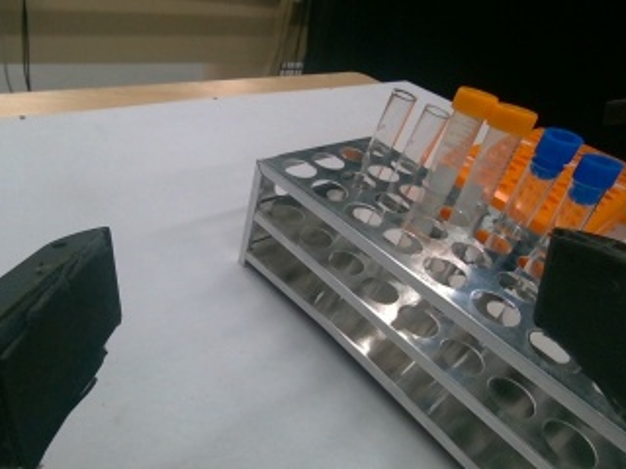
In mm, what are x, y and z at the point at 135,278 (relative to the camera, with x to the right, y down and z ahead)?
(-99, 25, 229)

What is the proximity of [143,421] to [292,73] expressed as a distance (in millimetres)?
1960

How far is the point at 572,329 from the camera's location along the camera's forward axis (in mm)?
87

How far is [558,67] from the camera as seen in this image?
1098 millimetres

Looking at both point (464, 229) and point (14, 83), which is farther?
point (14, 83)

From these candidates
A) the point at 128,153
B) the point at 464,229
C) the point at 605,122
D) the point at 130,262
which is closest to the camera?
the point at 464,229

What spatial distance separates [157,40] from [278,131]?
4.577 ft

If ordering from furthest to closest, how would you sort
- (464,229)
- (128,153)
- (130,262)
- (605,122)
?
(605,122) → (128,153) → (130,262) → (464,229)

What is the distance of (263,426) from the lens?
180 millimetres

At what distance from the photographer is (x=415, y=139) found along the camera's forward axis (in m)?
0.248

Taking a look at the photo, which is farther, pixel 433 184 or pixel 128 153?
pixel 128 153

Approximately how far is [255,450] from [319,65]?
155.9 centimetres

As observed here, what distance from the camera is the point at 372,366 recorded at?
0.207 m

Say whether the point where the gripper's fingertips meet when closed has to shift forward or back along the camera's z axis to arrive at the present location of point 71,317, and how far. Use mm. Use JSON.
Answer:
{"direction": "back", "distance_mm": 46}

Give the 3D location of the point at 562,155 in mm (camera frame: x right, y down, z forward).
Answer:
(110, -35, 195)

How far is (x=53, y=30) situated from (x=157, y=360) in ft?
5.059

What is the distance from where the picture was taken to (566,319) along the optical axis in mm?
88

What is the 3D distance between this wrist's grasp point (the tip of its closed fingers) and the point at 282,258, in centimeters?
14.4

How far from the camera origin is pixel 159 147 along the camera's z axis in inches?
14.02

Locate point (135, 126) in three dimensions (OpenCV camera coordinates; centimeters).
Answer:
(-16.4, -10.1, 37.9)

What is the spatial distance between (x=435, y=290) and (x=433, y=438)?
7.8cm

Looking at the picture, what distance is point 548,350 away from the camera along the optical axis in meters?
0.158

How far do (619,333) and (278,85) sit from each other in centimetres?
61.4

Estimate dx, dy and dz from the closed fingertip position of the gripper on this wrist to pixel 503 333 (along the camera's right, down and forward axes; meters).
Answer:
(0.067, 0.029, 0.046)

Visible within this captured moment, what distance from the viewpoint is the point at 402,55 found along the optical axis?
1.432 metres

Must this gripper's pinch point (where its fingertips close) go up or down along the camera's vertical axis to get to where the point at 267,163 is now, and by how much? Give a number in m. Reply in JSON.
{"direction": "up", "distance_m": 0.045}

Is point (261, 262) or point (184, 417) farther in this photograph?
point (261, 262)
